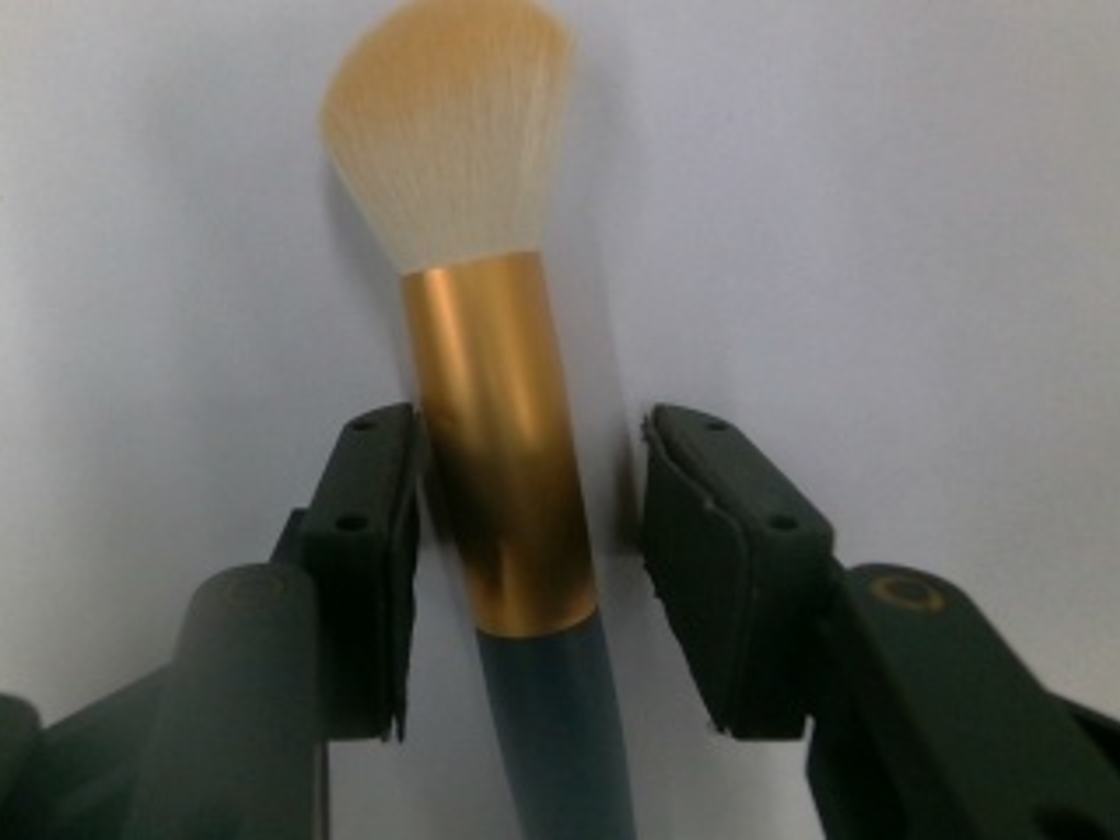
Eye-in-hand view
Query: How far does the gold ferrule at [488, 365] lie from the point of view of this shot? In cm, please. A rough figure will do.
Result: Maybe 8cm.
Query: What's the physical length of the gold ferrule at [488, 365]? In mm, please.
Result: It's 42mm long.
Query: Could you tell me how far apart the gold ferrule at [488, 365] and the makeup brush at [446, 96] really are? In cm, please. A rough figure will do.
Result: Looks like 3cm.
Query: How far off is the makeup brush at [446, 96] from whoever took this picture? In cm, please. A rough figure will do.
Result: Depth: 8cm.
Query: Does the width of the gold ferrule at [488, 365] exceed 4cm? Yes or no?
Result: no
